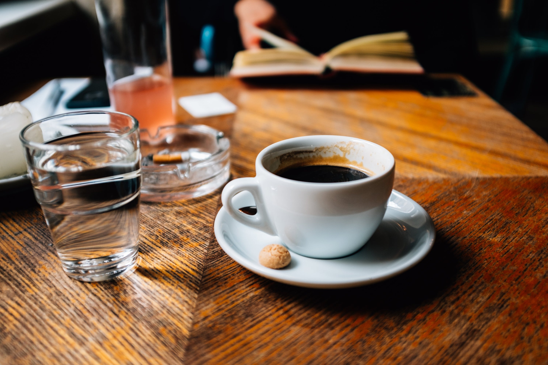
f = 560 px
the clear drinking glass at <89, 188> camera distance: 34.0 cm
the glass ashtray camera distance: 50.7 cm
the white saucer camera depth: 35.1 cm
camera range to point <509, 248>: 38.6 cm
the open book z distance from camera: 78.5 cm
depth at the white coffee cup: 34.3 cm
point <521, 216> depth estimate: 42.3 cm
